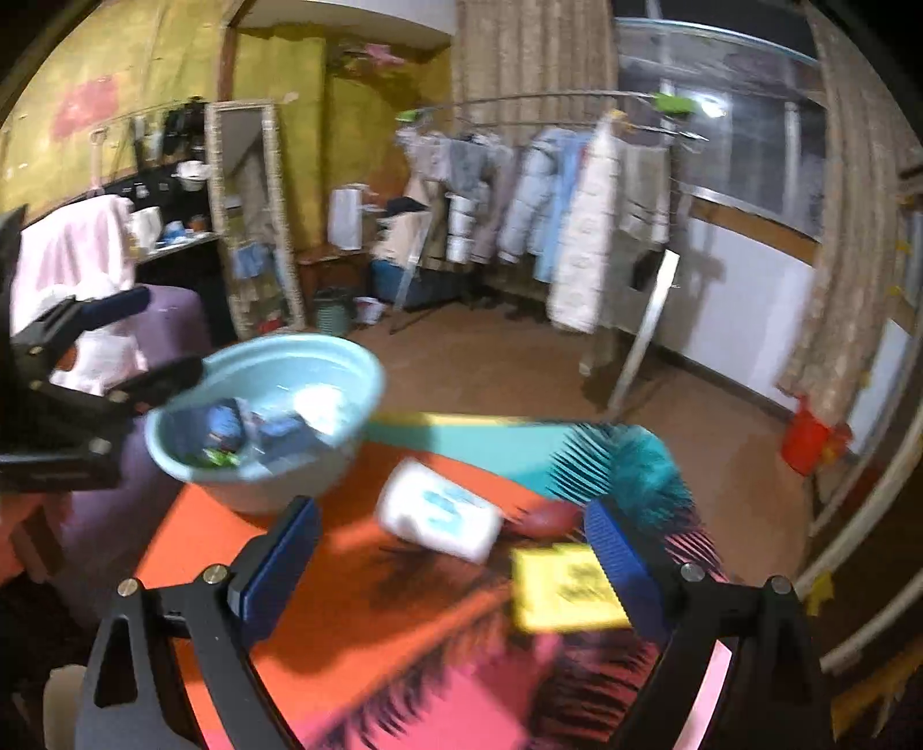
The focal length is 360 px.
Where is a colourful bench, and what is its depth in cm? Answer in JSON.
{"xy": [370, 623], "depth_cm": 23.3}
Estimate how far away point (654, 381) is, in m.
1.654
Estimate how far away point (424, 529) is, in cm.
26.8
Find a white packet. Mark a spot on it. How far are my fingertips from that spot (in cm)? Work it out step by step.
Where the fingertips would meet: pixel (457, 498), depth ≈ 12.9 cm
White packet: pixel (439, 511), depth ≈ 26.9 cm
Forward = object depth − fingertip depth = 26.9 − 12.9 = 14.0 cm
Right of the fingertips ≈ -1.3 cm
Down from the fingertips ≈ 5.0 cm
Total distance = √(forward² + right² + down²) = √(14.0² + (-1.3)² + 5.0²) = 14.9 cm
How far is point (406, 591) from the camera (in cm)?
26.1
